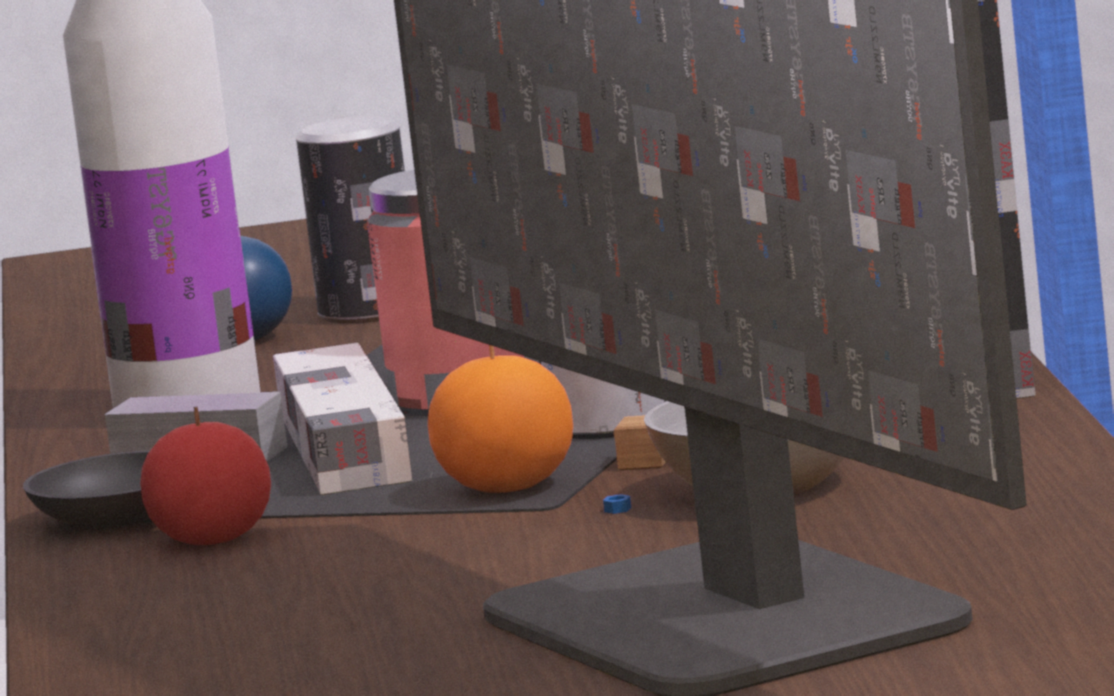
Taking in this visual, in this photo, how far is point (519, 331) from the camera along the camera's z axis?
2.653 metres

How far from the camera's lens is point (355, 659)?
2.530 m

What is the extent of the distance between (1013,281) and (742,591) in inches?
17.20

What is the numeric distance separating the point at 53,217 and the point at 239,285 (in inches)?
125.16

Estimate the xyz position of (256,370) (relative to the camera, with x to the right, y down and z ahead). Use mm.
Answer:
(-179, 13, 3104)

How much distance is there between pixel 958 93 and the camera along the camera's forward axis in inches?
87.19

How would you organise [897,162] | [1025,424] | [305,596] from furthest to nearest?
[1025,424]
[305,596]
[897,162]

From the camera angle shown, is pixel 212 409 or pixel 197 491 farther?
pixel 212 409

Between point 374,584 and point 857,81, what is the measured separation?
49.7 centimetres

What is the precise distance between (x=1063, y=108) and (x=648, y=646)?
201.0 centimetres

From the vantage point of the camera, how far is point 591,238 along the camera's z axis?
8.389 feet

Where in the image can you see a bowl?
[91, 491]

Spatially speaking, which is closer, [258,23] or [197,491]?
[197,491]

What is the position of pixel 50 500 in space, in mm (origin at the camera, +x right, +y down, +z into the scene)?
(-274, 82, 2819)

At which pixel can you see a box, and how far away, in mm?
(342, 418), 2864 mm

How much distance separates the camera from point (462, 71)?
2.651 metres

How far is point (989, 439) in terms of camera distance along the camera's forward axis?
7.379 ft

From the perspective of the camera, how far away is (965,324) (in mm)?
2248

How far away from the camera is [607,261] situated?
8.355ft
